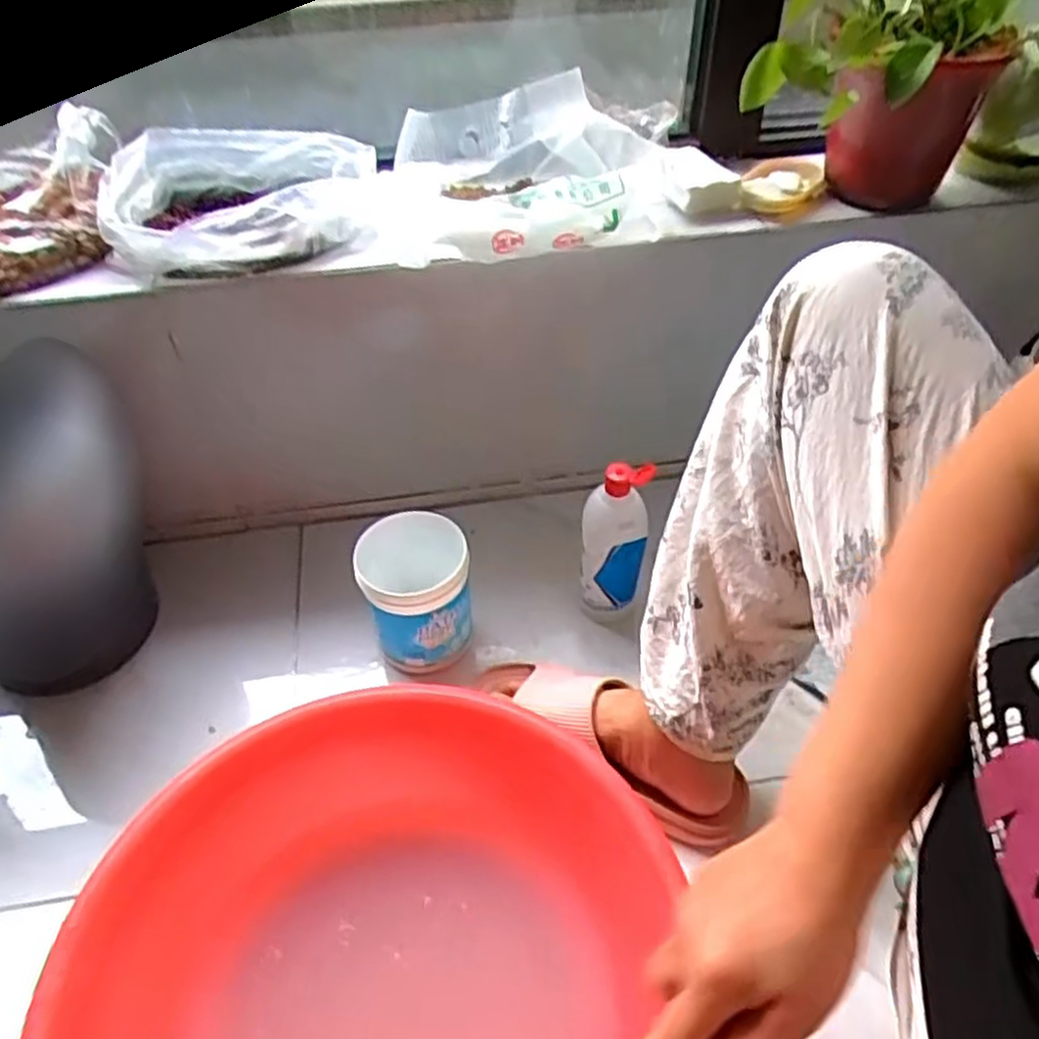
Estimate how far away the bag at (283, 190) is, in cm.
77.0
